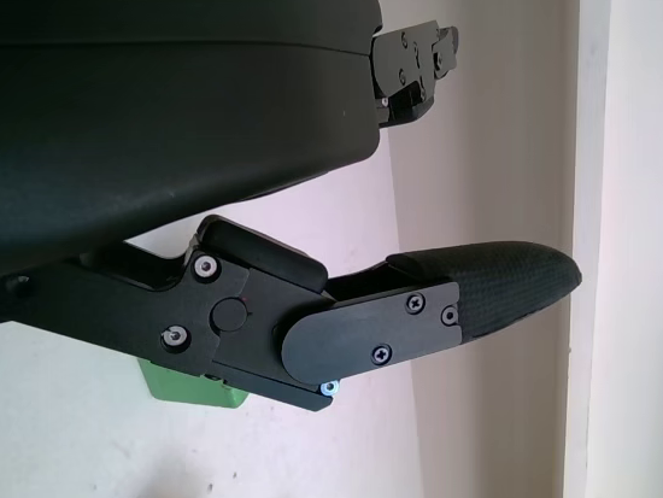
What's the distance between the spot at (71, 361) and the spot at (34, 440) (inches)? Roughly is fine. about 1 inch
Please verify whether the lens is less than 10 inches from the spot at (98, 469). Yes or no? yes
Is the spot at (112, 412) nearer the camera than the spot at (43, 470) is? Yes or no? no
20 inches — is the spot at (43, 490) closer than that to the camera? Yes or no? yes
Am I right that the spot at (34, 440) is closer to the camera than the spot at (125, 393), or not? Yes or no? yes
